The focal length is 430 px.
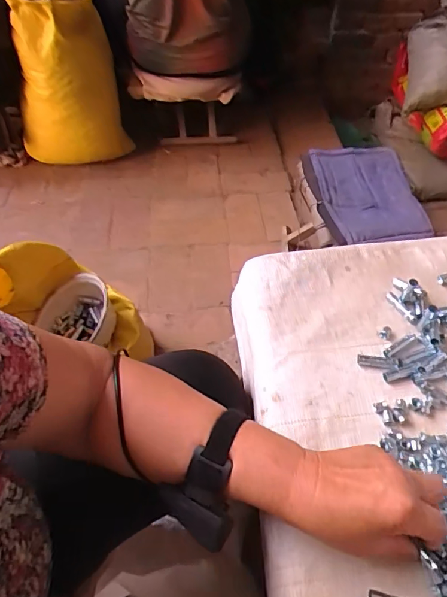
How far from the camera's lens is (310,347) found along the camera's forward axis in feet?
1.626

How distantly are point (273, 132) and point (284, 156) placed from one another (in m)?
0.104

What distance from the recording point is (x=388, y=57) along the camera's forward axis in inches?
72.03

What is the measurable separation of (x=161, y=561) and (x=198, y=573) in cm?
7.3

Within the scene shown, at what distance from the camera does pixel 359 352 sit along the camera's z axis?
19.41 inches

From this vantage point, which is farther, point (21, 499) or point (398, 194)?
point (398, 194)

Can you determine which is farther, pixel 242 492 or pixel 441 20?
pixel 441 20

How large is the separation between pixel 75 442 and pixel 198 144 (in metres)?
1.359

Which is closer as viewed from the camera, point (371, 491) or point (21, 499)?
point (371, 491)

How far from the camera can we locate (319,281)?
551 millimetres

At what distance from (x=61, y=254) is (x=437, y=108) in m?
1.677

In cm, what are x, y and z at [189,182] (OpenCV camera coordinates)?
(-12.0, -41.7, 153.8)

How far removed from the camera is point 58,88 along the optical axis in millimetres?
1252

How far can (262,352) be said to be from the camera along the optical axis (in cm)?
49.6

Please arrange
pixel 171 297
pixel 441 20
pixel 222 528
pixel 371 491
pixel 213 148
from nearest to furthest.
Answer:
pixel 371 491, pixel 222 528, pixel 171 297, pixel 213 148, pixel 441 20

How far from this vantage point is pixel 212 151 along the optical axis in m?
1.578

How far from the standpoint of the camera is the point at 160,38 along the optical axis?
1233mm

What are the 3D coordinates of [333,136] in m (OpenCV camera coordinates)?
(0.484, -0.717, 1.847)

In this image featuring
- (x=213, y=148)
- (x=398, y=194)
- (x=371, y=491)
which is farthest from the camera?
(x=213, y=148)

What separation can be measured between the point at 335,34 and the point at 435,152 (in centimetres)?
70.3

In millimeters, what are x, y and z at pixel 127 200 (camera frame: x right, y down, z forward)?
(-313, -323, 1410)

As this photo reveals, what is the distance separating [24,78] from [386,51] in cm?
152.0

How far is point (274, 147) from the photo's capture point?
67.32 inches
